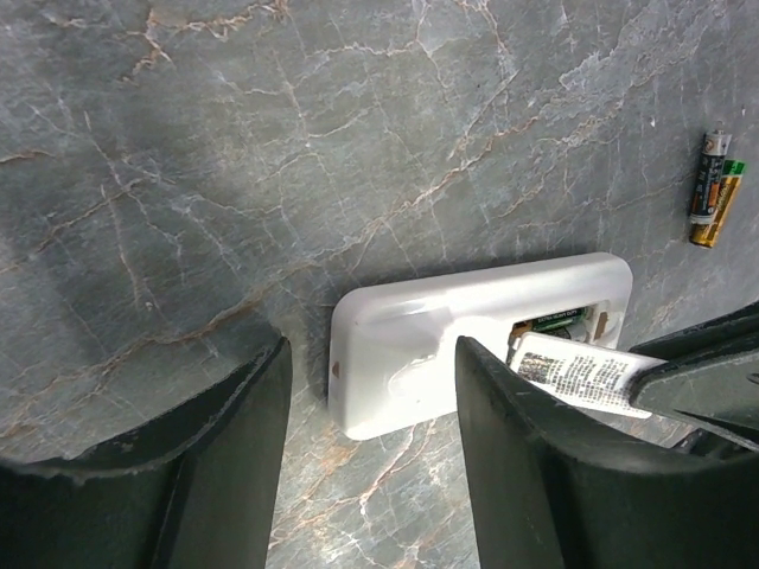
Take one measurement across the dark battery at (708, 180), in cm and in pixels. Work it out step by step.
Real size ~ 4.3 cm
Edges: (700, 223), (719, 129)
Size in pixels = sqrt((719 - 700)**2 + (223 - 129)**2) = 96 px
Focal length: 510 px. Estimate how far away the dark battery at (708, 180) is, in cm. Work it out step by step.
Depth = focal length * real size / size in pixels = 510 * 4.3 / 96 = 22.8 cm
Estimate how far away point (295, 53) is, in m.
0.12
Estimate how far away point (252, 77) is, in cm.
12.1
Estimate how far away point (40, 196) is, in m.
0.11
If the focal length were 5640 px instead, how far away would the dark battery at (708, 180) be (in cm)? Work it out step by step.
Depth = focal length * real size / size in pixels = 5640 * 4.3 / 96 = 252.6 cm
